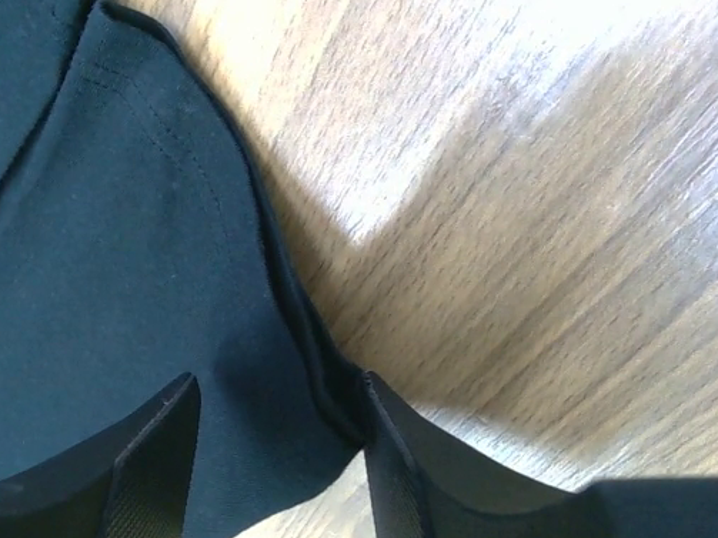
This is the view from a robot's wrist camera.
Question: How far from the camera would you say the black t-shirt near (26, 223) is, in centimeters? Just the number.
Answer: 19.5

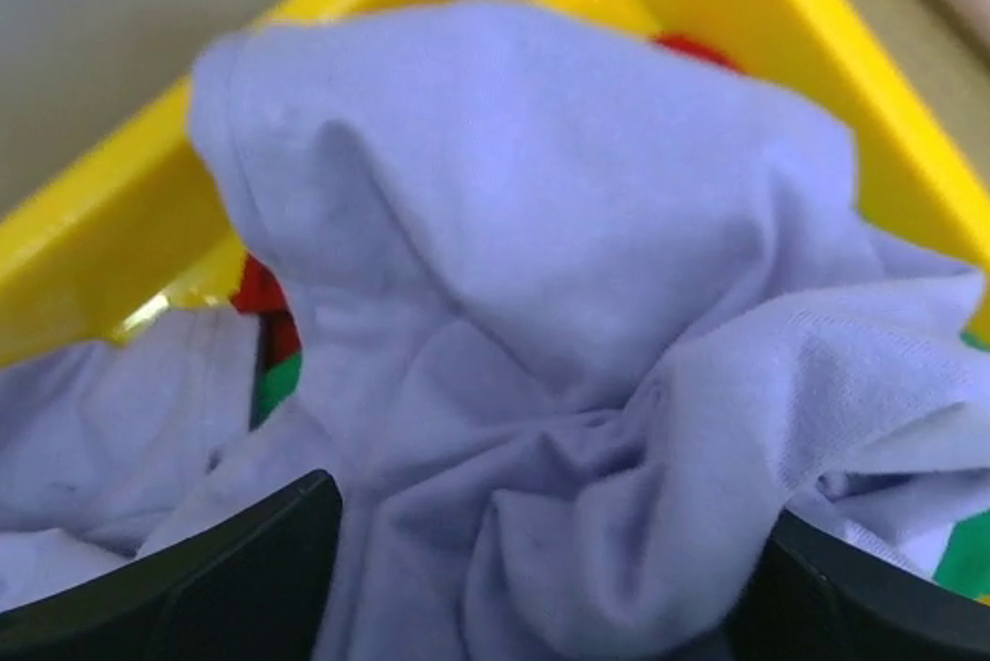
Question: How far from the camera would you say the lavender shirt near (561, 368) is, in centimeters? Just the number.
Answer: 13.4

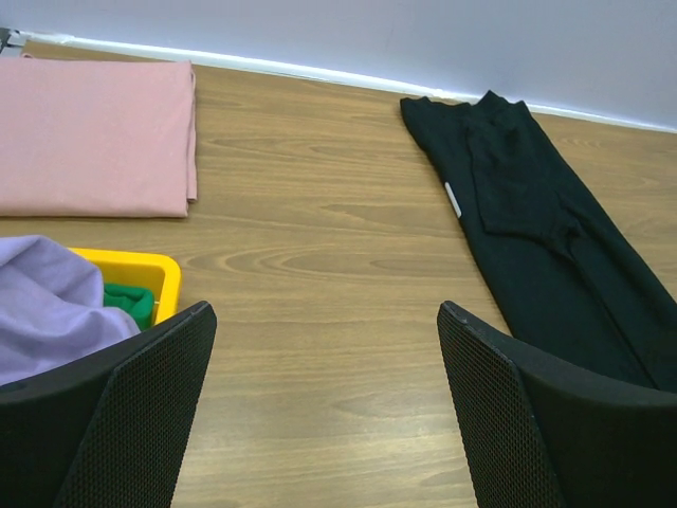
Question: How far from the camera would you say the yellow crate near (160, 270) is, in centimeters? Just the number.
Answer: 32.9

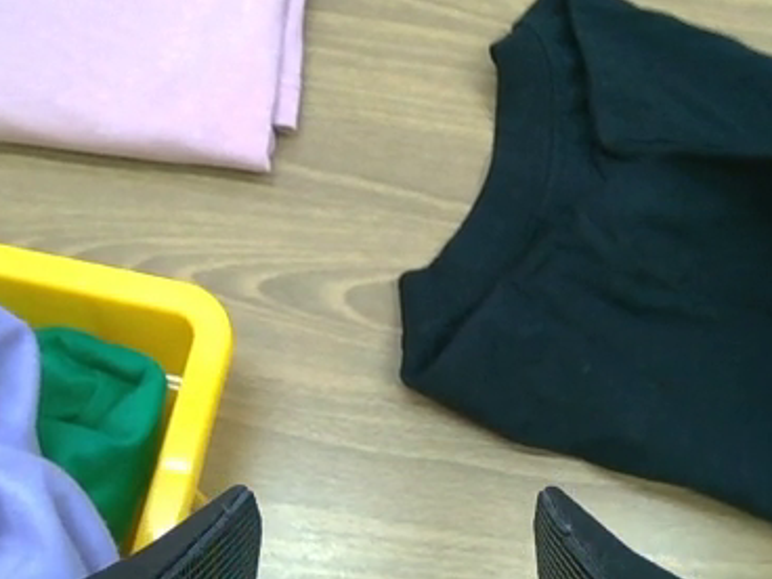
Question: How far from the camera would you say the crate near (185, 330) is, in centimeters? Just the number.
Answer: 27.4

